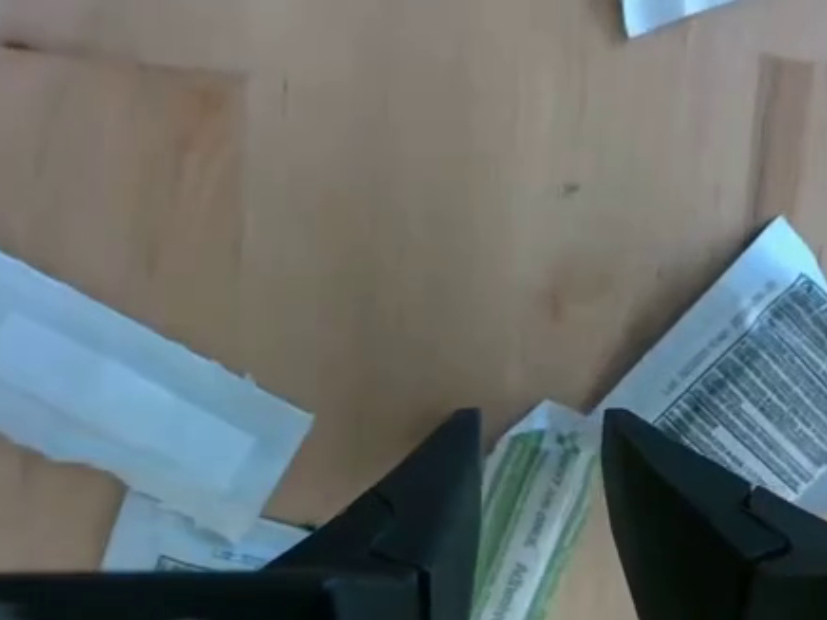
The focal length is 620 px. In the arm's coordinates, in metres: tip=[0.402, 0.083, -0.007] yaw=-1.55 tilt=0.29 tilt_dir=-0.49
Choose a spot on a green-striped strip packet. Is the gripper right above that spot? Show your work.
Green-striped strip packet: pixel (528, 522)
Where the gripper would land: (552, 438)
Error right in the image ≈ -0.004 m
Error up in the image ≈ -0.015 m
Image right, in the arm's axes = (cos(yaw), sin(yaw)) = (cos(-1.55), sin(-1.55)) = (0.021, -1.000)
Image up, in the arm's axes = (-sin(yaw), cos(yaw)) = (1.000, 0.021)
Move = error right × image right + error up × image up = -0.004 × (0.021, -1.000) + (-0.015) × (1.000, 0.021) = (-0.015, 0.004) m
Target = tip + move = (0.402, 0.083) + (-0.015, 0.004) = (0.387, 0.087) m
Length of the move = √((-0.015)² + 0.004²) = 0.016 m
Lined up (within 0.02 m)? 0.016 < 0.02, so yes
